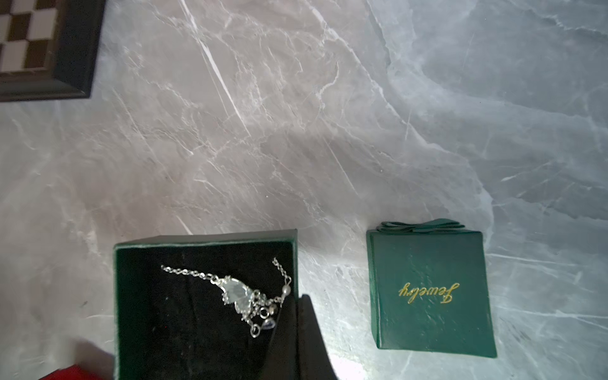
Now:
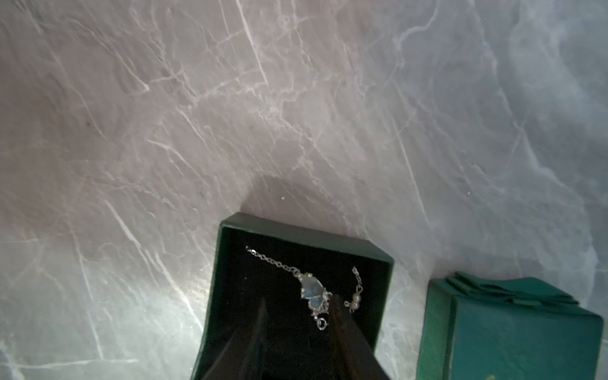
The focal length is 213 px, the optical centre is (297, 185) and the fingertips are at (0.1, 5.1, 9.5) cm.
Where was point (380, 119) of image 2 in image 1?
[316, 139]
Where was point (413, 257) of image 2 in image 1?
[352, 218]
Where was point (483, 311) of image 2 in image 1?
[392, 240]
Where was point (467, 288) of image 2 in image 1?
[381, 228]
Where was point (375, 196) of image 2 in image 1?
[321, 184]
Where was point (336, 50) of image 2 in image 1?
[284, 109]
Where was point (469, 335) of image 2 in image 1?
[386, 257]
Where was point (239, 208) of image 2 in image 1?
[243, 206]
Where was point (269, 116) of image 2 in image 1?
[253, 153]
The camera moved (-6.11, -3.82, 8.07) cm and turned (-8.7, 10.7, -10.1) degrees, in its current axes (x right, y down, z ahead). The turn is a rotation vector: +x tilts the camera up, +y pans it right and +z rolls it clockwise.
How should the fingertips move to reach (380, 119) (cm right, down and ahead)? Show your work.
Same point in image 1: (316, 139)
Lens distortion: small
Corrected for the turn = (316, 139) rotated by (8.7, -10.7, 10.1) degrees = (287, 105)
Shift in x = 287 - 380 = -93 px
Pixels from centre = 287 - 297 = -10 px
Depth = (focal length * move right - pixels from centre * move ahead) / shift = (213 * (-6.11) - (-10) * 8.07) / (-93) = (-1301.43 - (-80.7)) / (-93) = -1220.73 / (-93) = 13.1 cm
Right of the camera ≈ 5.1 cm
Down from the camera ≈ -3.8 cm
Offset = (right, down, depth) - fingertips = (5.1, -3.8, 13.1) - (0.1, 5.1, 9.5) = (5.0, -8.9, 3.6) cm
Between the fingers? no
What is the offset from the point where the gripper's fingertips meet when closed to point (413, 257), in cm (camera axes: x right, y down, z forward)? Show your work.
Same point in image 1: (352, 218)
Lens distortion: small
Corrected for the turn = (352, 218) rotated by (8.7, -10.7, 10.1) degrees = (307, 190)
Shift in x = 307 - 413 = -106 px
Pixels from centre = 307 - 297 = 10 px
Depth = (focal length * move right - pixels from centre * move ahead) / shift = (213 * (-6.11) - 10 * 8.07) / (-106) = (-1301.43 - 80.7) / (-106) = -1382.13 / (-106) = 13.0 cm
Right of the camera ≈ 7.1 cm
Down from the camera ≈ 4.1 cm
Offset = (right, down, depth) - fingertips = (7.1, 4.1, 13.0) - (0.1, 5.1, 9.5) = (7.0, -1.0, 3.5) cm
Between the fingers? no
